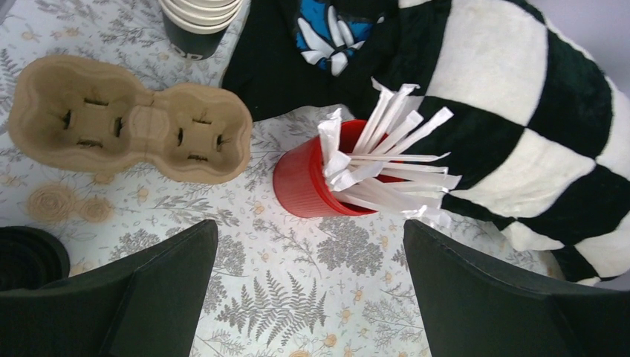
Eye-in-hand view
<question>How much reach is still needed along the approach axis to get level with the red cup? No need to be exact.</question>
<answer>15 centimetres</answer>
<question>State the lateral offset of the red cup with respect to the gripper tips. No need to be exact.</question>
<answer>left 1 centimetre</answer>
